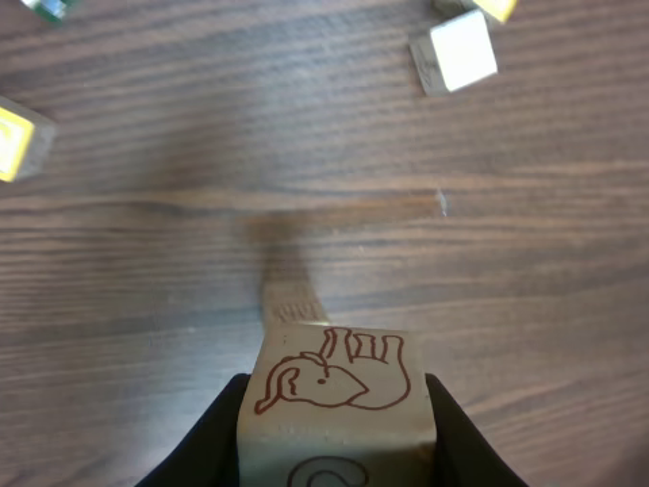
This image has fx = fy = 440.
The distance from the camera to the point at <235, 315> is 26.5 cm.
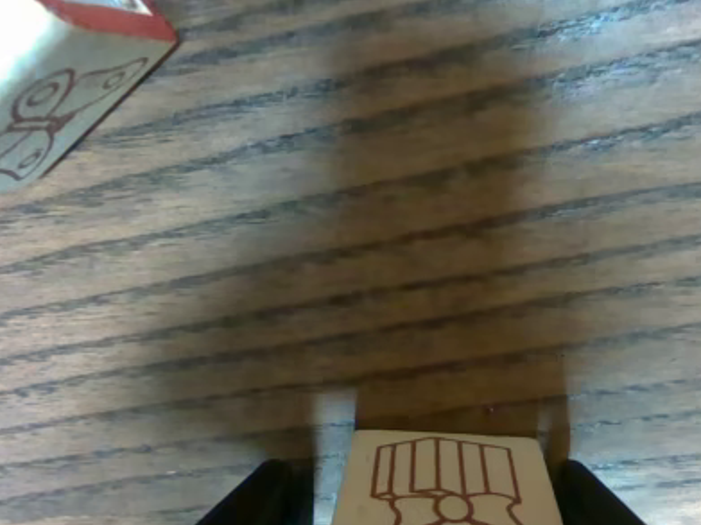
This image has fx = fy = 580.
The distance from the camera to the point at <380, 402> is 9.3 cm.
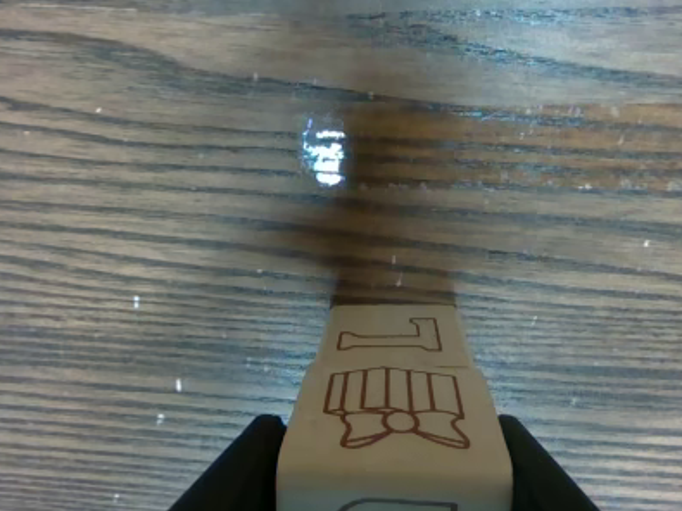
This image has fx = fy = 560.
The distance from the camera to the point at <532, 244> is 12.1 cm.
